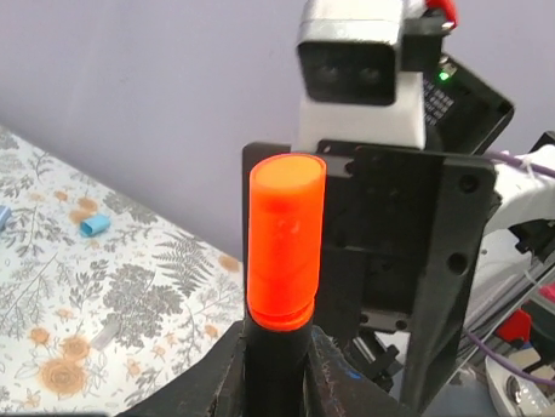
the bright orange cap near x=286, y=181 end-to-end length ... 1.6 inches.
the bright orange cap near x=286, y=181 width estimate ... 0.6 inches.
